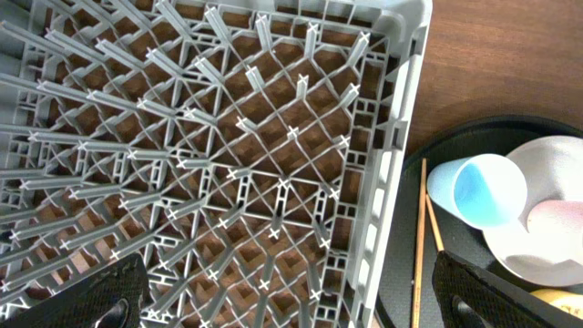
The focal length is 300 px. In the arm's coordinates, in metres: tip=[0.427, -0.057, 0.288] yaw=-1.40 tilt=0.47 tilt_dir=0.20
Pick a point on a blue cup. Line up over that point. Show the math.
Blue cup: pixel (476, 185)
Where the gripper would land: (295, 194)
Error right in the image ≈ 0.221 m
Error up in the image ≈ 0.017 m
Image right, in the arm's axes = (cos(yaw), sin(yaw)) = (cos(-1.40), sin(-1.40)) = (0.170, -0.985)
Image up, in the arm's axes = (-sin(yaw), cos(yaw)) = (0.985, 0.170)
Move = error right · image right + error up · image up = 0.221 · (0.170, -0.985) + 0.017 · (0.985, 0.170) = (0.054, -0.215) m
Target = tip + move = (0.427, -0.057) + (0.054, -0.215) = (0.481, -0.272) m
Length of the move = √(0.054² + (-0.215)²) = 0.222 m
Lined up before moving (within 0.02 m)? 0.222 ≥ 0.02, so no
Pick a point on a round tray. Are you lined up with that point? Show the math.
Round tray: pixel (495, 135)
Where the gripper would land: (295, 194)
Error right in the image ≈ 0.261 m
Error up in the image ≈ 0.081 m
Image right, in the arm's axes = (cos(yaw), sin(yaw)) = (cos(-1.40), sin(-1.40)) = (0.170, -0.985)
Image up, in the arm's axes = (-sin(yaw), cos(yaw)) = (0.985, 0.170)
Move = error right · image right + error up · image up = 0.261 · (0.170, -0.985) + 0.081 · (0.985, 0.170) = (0.124, -0.243) m
Target = tip + move = (0.427, -0.057) + (0.124, -0.243) = (0.551, -0.300) m
Length of the move = √(0.124² + (-0.243)²) = 0.273 m
Lined up (within 0.02 m)? 0.273 ≥ 0.02, so no
